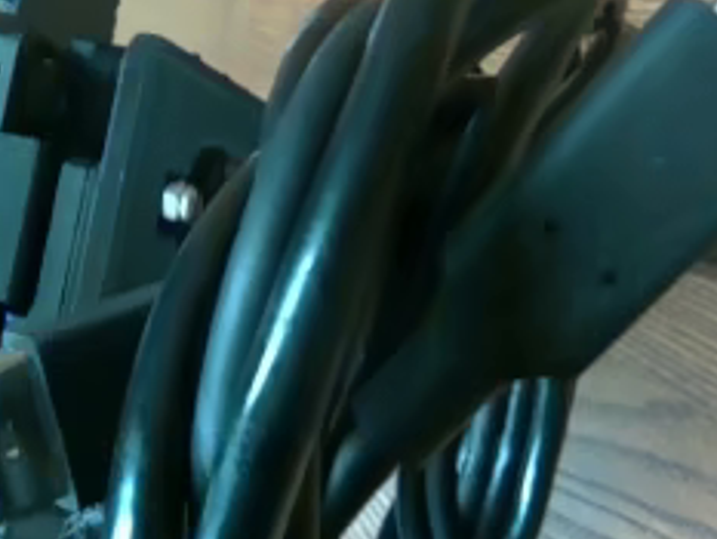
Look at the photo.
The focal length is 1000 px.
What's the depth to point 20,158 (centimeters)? It's roughly 15.4 cm from the lens.
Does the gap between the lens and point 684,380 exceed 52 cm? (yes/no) No.
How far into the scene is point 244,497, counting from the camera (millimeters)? 68 mm, roughly.
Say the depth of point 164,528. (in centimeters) That's 6.8 cm.
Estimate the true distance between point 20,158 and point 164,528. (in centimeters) Looks like 10.2 cm.
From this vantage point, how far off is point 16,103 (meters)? I'd say 0.157 m.
